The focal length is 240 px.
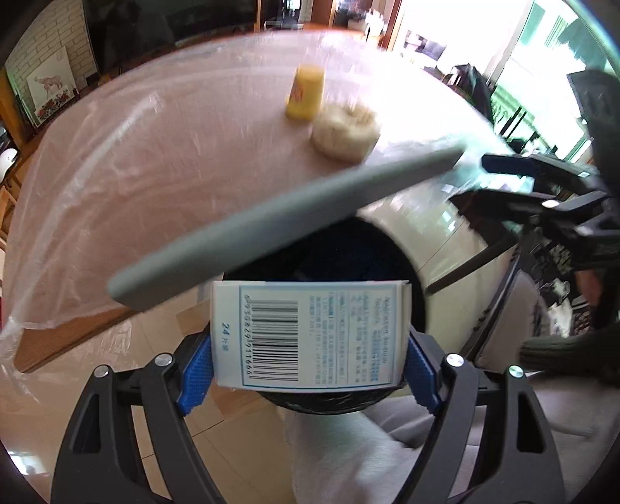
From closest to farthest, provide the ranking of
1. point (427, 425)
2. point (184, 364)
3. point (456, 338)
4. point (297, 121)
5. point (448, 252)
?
1. point (184, 364)
2. point (297, 121)
3. point (427, 425)
4. point (456, 338)
5. point (448, 252)

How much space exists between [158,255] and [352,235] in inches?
9.62

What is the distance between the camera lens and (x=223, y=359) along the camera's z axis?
0.080 meters

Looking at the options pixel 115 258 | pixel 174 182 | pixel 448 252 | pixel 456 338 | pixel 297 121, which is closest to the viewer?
pixel 115 258

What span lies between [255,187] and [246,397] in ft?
1.308

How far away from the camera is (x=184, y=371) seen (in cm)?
6.8

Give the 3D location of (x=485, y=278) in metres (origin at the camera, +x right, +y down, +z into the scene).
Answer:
(0.983, 0.132, 1.051)

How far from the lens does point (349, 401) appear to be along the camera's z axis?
20.8cm

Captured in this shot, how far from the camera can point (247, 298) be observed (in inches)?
3.34

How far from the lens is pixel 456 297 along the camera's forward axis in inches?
38.61

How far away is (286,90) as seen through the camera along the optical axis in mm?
213

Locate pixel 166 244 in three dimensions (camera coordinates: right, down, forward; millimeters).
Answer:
(-85, -6, 125)

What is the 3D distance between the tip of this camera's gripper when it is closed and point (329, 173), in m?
0.099

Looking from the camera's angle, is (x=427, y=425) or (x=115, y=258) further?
(x=427, y=425)

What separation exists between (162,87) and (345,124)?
25.6 centimetres

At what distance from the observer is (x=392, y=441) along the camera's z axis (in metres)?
0.244

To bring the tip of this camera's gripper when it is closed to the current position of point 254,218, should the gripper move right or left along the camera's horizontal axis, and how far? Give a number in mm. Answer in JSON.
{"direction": "left", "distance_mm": 27}

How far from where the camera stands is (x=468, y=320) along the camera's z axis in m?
0.928

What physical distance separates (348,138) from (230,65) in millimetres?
248

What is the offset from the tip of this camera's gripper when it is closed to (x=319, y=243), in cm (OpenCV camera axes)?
(1.6, -5.0, 19.6)

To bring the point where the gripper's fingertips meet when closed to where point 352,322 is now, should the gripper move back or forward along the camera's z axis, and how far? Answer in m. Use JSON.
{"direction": "back", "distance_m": 0.048}

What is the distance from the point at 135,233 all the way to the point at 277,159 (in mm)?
112

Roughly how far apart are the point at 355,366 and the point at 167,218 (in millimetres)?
135

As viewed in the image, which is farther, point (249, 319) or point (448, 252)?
point (448, 252)

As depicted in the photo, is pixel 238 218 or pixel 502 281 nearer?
pixel 238 218

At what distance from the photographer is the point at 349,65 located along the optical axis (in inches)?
10.95

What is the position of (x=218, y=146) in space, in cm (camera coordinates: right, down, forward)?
(-6.9, -8.4, 16.4)
